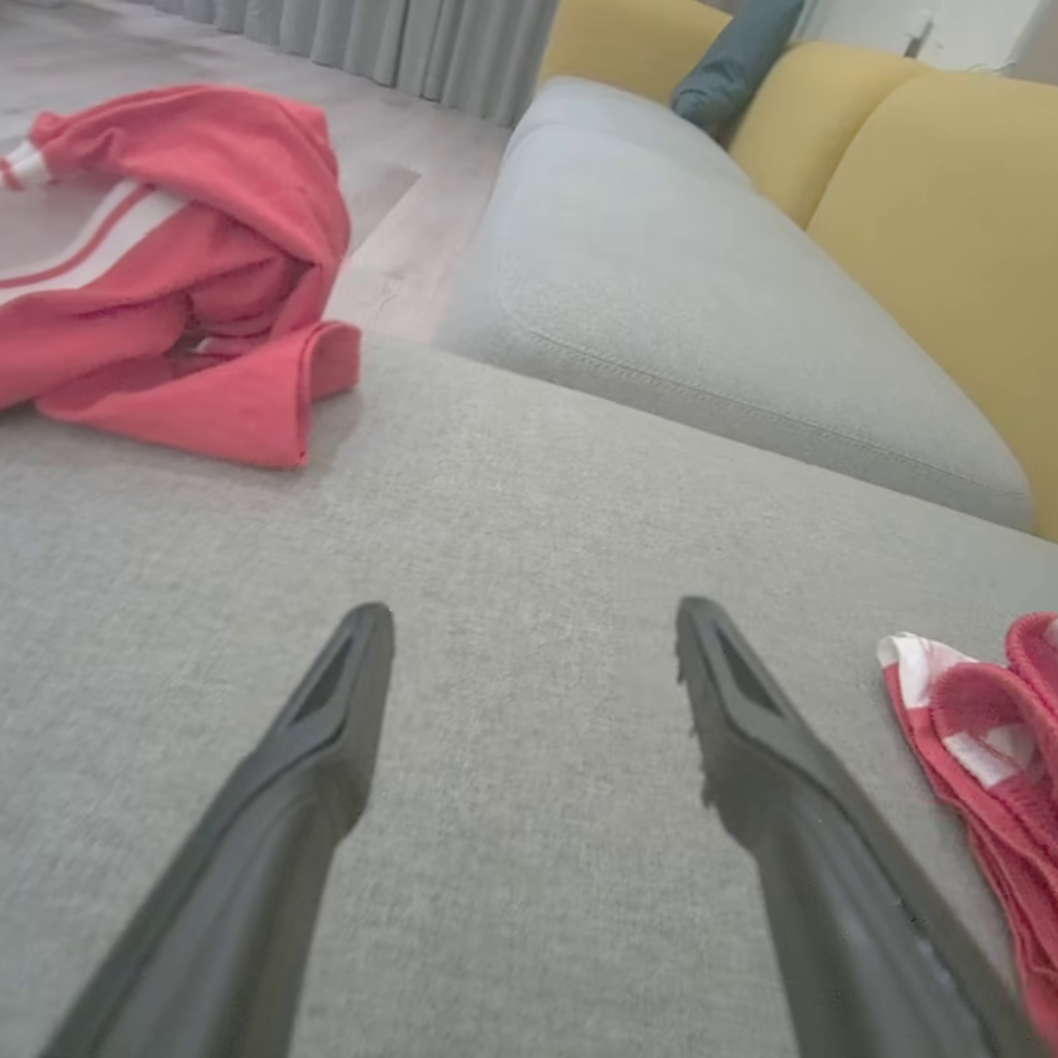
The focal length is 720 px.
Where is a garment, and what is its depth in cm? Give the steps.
Position in the image: (102, 269)
Edge pixels: (96, 106), (96, 426)
Apparent size = 426 - 106 = 320 px
Physical size ≈ 10.0 cm
Distance from the camera = focal length * physical size / apparent size = 720 * 10.0 / 320 = 22.5 cm
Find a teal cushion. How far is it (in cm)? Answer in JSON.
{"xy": [716, 90], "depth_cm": 203.4}
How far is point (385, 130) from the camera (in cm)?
246.5
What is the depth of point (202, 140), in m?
0.235
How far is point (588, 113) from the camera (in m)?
1.555
